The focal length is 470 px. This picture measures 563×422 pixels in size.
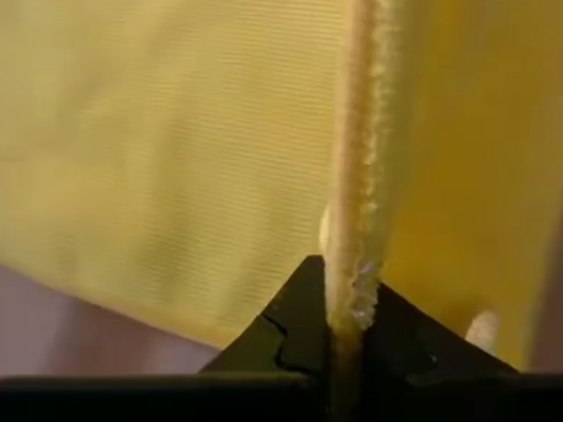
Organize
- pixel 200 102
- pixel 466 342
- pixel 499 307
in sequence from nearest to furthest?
pixel 466 342 < pixel 499 307 < pixel 200 102

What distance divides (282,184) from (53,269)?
3.82 inches

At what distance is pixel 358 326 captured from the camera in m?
0.077

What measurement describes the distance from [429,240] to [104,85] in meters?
0.137

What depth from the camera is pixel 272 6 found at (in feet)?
0.557

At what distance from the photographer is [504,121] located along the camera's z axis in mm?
147

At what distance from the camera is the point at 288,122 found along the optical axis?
0.535 feet

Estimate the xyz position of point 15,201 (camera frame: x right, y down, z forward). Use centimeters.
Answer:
(-10.7, -0.4, 19.1)

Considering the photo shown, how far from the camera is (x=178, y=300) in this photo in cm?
16.8

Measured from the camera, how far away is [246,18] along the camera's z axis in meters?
0.172

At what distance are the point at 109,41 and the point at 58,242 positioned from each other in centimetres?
8.2

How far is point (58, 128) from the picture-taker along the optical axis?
0.190 metres

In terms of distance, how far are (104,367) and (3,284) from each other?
0.182 ft

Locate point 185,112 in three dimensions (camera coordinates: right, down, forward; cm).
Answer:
(-3.6, -3.6, 17.4)

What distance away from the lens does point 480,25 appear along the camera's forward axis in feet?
0.483

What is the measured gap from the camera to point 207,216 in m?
0.167

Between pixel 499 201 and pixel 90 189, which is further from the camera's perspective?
pixel 90 189

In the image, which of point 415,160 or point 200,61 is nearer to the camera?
point 415,160

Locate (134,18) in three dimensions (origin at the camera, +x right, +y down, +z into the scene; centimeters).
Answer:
(-5.8, -7.7, 18.5)

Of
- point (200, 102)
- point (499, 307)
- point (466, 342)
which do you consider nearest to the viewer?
point (466, 342)

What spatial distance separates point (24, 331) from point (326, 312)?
0.514ft

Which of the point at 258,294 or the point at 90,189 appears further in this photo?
the point at 90,189

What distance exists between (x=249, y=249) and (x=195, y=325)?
0.108 feet
